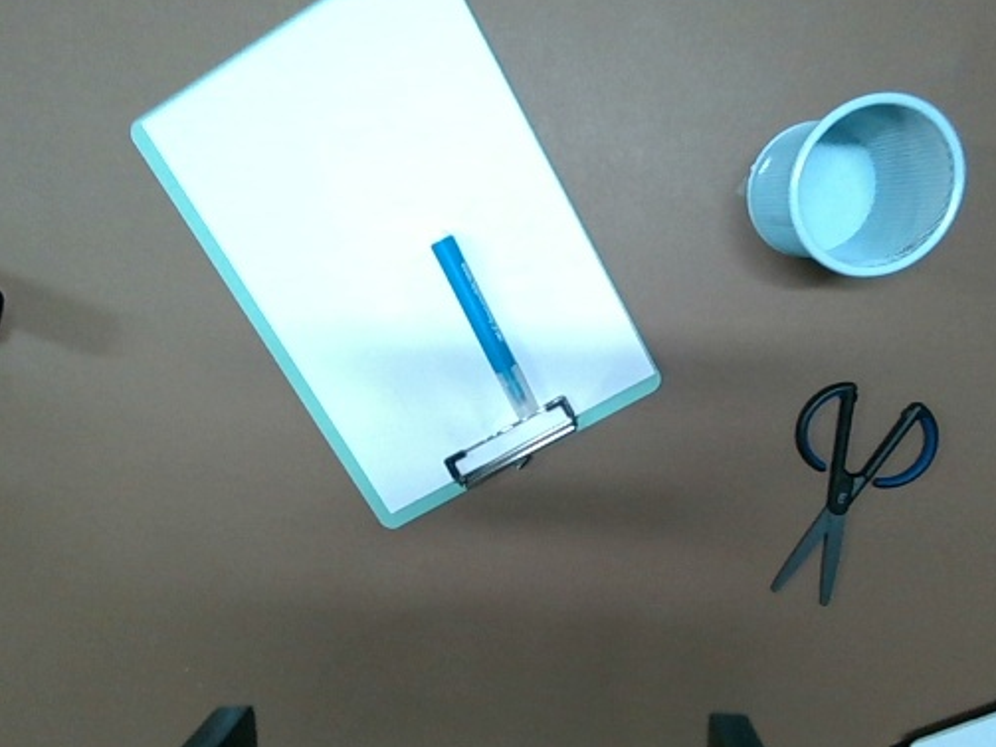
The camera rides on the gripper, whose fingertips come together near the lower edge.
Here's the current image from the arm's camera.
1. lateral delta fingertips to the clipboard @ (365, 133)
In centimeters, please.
Close to 9.5cm left.
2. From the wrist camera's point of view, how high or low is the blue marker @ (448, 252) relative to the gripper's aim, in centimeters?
Estimate: 14.8cm up.
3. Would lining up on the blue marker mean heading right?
no
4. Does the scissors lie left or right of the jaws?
Right for the scissors.
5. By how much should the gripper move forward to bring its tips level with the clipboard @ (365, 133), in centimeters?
Around 34.1cm forward.
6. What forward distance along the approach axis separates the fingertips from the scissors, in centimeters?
Still 37.0cm.
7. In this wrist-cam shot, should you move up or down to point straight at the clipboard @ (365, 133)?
Direction: up.
